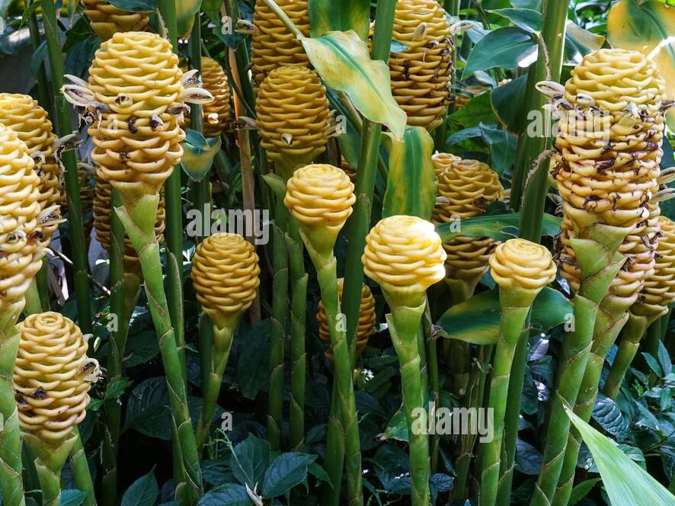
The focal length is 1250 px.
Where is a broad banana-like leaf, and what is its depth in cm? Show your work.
Pixel: (487, 316)
Endpoints: (436, 325), (571, 305)
Apparent size = sqrt((571 - 436)^2 + (325 - 305)^2) = 136 px
Actual size ≈ 13.9 cm
Distance = focal length * actual size / apparent size = 1250 * 13.9 / 136 = 127.8 cm
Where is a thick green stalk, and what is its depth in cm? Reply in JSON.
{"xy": [372, 129], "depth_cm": 131.3}
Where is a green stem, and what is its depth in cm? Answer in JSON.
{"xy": [65, 130], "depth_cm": 153.0}
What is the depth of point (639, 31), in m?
1.357
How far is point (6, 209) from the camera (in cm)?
103.3
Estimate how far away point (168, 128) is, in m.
1.159
